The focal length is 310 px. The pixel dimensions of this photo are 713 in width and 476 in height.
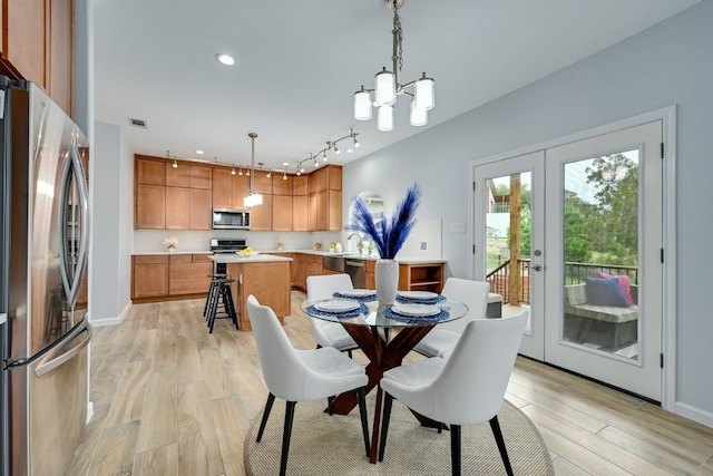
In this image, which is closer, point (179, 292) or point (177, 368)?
point (177, 368)

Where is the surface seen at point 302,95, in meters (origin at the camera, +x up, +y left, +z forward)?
(1.44, 0.55, 3.18)

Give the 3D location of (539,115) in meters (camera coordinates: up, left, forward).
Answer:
(1.12, -1.68, 2.89)

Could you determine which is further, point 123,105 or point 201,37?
point 123,105

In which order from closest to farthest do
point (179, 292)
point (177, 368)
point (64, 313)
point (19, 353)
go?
point (19, 353) < point (64, 313) < point (177, 368) < point (179, 292)

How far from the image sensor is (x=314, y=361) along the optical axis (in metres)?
1.79

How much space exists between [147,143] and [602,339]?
6.14m

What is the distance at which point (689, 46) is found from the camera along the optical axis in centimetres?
201

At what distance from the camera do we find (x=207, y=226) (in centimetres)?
617

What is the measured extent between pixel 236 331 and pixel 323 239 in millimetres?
3488

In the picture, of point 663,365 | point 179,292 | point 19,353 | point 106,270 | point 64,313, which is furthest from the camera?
point 179,292

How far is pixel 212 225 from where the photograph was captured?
6.21 m

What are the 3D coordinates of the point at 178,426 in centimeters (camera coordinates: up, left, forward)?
(-115, 109, 192)

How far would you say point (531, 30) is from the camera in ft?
7.16

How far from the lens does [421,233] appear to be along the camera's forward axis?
170 inches

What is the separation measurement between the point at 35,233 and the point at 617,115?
3505 mm

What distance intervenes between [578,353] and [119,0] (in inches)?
163

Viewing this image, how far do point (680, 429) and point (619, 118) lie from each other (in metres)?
2.10

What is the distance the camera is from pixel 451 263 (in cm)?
384

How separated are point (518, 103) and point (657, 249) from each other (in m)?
1.72

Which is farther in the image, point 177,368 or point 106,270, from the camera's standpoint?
point 106,270

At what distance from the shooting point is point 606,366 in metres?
2.45

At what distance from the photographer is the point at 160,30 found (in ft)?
7.15
